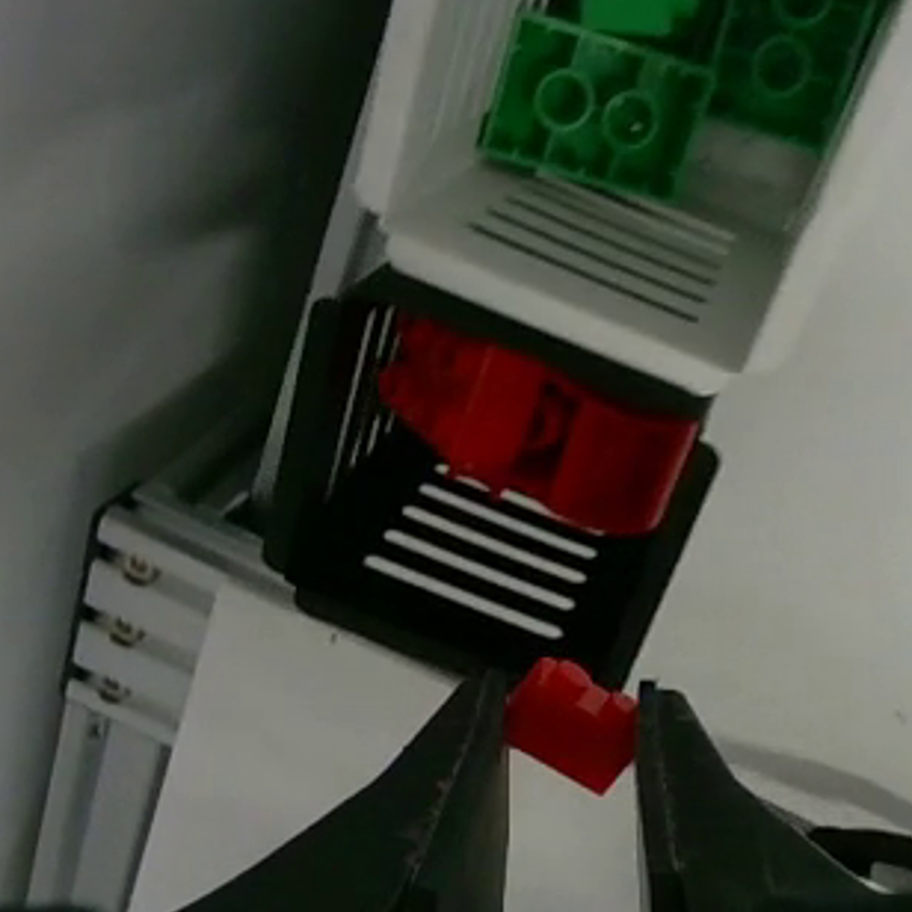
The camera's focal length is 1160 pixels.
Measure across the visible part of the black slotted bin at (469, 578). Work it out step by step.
Real span ~ 8.4 cm
Edges: (292, 419), (670, 575)
Apparent span = sqrt((670 - 292)**2 + (575 - 419)**2) = 409 px
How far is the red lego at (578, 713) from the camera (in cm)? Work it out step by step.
Real span ~ 1.1 cm
Edges: (551, 764), (594, 686)
Apparent span = sqrt((594 - 551)**2 + (764 - 686)**2) = 89 px
Depth = focal length * real span / apparent span = 1160 * 1.1 / 89 = 14.3 cm
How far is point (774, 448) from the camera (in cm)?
33.4
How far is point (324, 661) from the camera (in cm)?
39.9
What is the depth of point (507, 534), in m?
0.30
